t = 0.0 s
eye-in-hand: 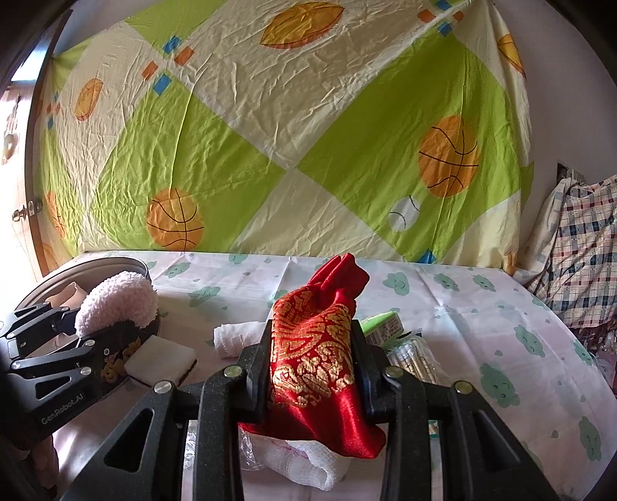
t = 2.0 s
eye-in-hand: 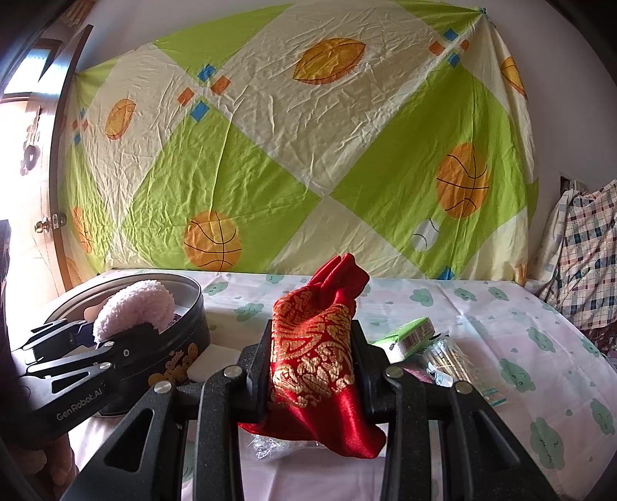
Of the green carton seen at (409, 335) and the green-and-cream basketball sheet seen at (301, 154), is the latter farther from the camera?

Yep

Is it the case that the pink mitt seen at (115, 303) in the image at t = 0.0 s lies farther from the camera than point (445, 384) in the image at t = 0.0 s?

Nope

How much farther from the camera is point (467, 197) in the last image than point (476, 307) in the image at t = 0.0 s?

11.0 centimeters

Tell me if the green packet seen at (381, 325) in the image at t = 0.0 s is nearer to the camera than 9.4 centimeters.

Nope

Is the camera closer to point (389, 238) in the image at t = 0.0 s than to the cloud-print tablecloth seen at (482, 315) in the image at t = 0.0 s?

Nope

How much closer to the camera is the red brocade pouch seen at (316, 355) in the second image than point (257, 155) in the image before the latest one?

28.2 centimeters

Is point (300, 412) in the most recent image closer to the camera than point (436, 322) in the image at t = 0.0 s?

Yep

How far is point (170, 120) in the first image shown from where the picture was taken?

32.8 centimeters

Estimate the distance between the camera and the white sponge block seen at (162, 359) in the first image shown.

17.1 centimeters

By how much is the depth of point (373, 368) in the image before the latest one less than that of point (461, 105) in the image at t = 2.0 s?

25.9 centimeters

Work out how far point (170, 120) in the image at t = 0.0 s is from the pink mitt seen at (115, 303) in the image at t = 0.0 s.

39.2 centimeters

